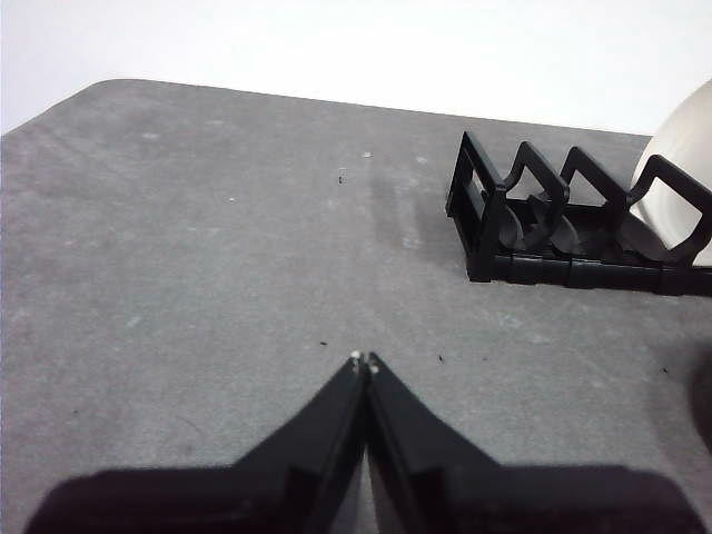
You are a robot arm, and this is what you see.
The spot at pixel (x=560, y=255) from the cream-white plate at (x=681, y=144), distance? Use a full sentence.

The segment joining the spot at pixel (x=560, y=255) and the cream-white plate at (x=681, y=144) has a length of 8 inches.

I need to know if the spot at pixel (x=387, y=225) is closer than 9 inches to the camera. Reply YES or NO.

NO

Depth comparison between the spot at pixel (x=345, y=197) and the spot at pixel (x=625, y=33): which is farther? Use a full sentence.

Of the two, the spot at pixel (x=345, y=197) and the spot at pixel (x=625, y=33), the farther is the spot at pixel (x=625, y=33).

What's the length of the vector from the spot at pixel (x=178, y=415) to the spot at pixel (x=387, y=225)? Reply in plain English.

Straight-line distance, the spot at pixel (x=178, y=415) to the spot at pixel (x=387, y=225): 10 inches.

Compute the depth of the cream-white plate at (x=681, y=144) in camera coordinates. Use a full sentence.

The picture puts the cream-white plate at (x=681, y=144) at a depth of 19 inches.

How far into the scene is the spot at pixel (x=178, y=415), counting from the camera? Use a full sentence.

Looking through the camera, the spot at pixel (x=178, y=415) is about 10 inches away.

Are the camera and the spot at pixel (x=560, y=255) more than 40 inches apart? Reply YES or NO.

NO

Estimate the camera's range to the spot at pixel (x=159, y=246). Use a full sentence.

From the viewpoint of this photo, the spot at pixel (x=159, y=246) is 15 inches away.

